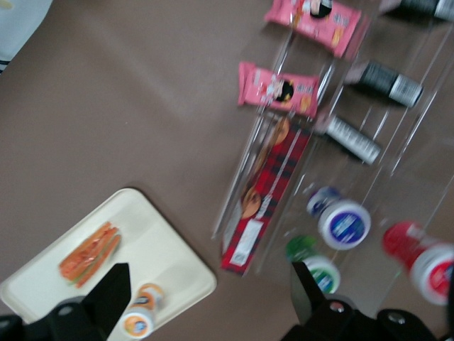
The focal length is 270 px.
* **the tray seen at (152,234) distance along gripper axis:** 350 millimetres
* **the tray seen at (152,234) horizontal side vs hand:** left
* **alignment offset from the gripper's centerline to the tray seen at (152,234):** 139 millimetres to the left; 114 millimetres down
